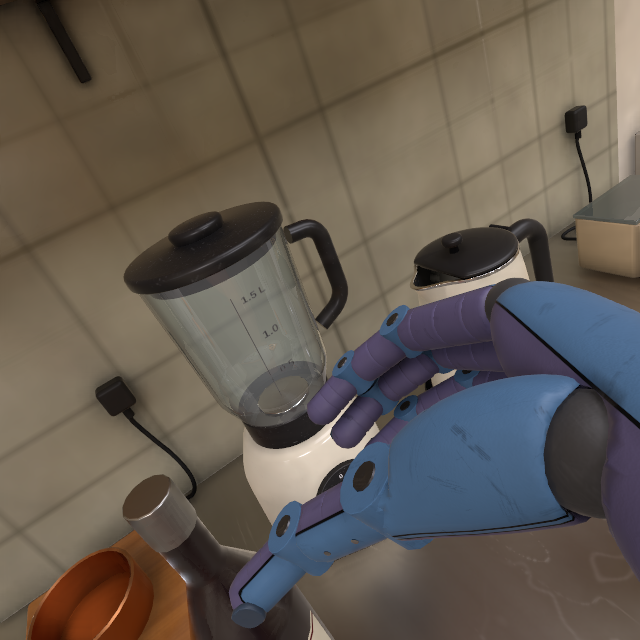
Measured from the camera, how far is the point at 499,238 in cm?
51.2

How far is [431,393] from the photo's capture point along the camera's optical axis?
0.198 meters

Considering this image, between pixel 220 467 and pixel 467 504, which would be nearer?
pixel 467 504

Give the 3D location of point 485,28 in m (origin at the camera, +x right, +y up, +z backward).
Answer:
(0.253, 0.445, -0.691)

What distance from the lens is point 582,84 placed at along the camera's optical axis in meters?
0.828

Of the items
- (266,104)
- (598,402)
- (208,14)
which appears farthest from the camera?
(266,104)

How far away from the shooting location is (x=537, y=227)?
56.3 cm

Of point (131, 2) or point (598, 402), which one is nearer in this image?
point (598, 402)

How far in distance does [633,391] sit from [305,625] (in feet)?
1.022

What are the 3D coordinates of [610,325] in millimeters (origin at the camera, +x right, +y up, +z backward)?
(56, -1, -88)

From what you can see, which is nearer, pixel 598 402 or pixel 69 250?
pixel 598 402

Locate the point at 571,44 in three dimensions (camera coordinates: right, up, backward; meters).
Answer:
(0.437, 0.479, -0.786)

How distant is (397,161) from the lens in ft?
2.245

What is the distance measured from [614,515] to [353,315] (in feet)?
2.174

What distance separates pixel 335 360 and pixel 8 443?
450 mm

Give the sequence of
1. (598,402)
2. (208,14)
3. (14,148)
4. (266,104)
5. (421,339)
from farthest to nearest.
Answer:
(266,104) > (208,14) > (14,148) > (421,339) > (598,402)

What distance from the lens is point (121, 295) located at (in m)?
0.550

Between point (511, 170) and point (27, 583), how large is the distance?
974 millimetres

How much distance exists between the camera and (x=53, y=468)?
571 mm

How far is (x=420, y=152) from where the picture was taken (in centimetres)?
70.0

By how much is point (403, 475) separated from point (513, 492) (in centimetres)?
2.6

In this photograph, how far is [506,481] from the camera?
3.22 inches

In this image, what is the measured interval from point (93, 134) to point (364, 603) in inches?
22.27
